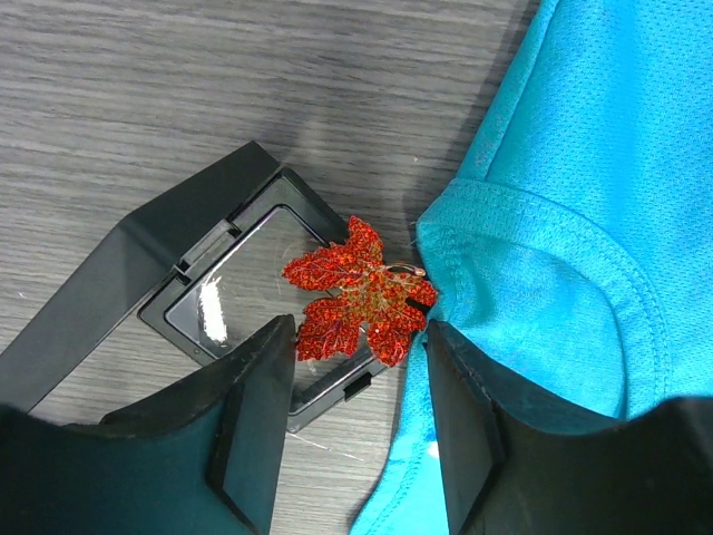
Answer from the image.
the spot at pixel (x=215, y=60) distance to camera: 12.7 centimeters.
the spot at pixel (x=94, y=358) behind the spot at pixel (x=139, y=243) (depth): 8.1 centimeters.
the spot at pixel (x=182, y=279) compared to the spot at pixel (x=308, y=514), nearer: The spot at pixel (x=182, y=279).
the spot at pixel (x=357, y=385)/the spot at pixel (x=461, y=441) closer to camera: The spot at pixel (x=461, y=441).
Euclidean the spot at pixel (x=182, y=279)–the spot at pixel (x=94, y=358): 6.0 centimeters.
direct distance the spot at pixel (x=357, y=385)–the spot at pixel (x=139, y=243): 9.0 centimeters.
